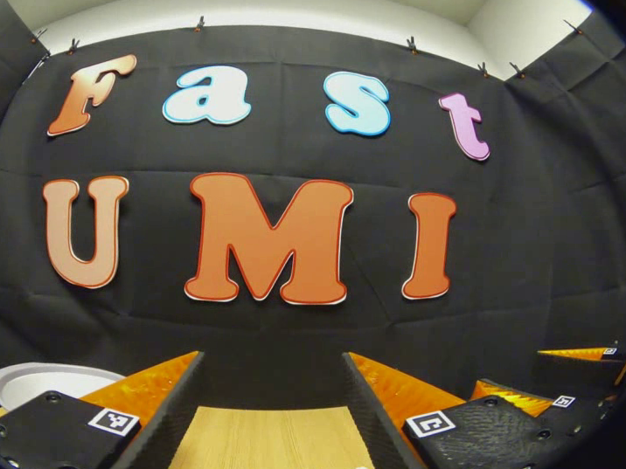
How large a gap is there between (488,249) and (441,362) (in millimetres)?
408

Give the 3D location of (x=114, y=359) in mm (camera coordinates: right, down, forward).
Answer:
(-487, 372, 510)

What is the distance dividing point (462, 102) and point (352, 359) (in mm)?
1050

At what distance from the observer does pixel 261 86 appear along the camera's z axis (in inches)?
25.64

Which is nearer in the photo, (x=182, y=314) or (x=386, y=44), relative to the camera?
(x=182, y=314)

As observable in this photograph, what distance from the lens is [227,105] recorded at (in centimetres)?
62.8

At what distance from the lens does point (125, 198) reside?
534mm

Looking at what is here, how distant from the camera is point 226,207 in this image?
57.6 cm

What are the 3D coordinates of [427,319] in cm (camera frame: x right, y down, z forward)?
(31.8, 25.8, 68.5)

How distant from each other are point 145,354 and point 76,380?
0.229 m

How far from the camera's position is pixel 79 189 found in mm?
517

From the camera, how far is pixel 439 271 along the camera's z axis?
0.694 meters

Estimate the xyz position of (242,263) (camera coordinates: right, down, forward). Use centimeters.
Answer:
(-14.8, 7.0, 57.6)

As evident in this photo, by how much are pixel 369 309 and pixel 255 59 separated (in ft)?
2.773

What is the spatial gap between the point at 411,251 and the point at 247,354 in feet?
1.592

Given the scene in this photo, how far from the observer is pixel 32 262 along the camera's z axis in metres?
0.465

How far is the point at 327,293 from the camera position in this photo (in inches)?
24.28

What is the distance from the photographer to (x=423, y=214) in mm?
694

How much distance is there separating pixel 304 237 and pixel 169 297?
0.340 m

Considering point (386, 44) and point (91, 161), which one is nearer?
point (91, 161)
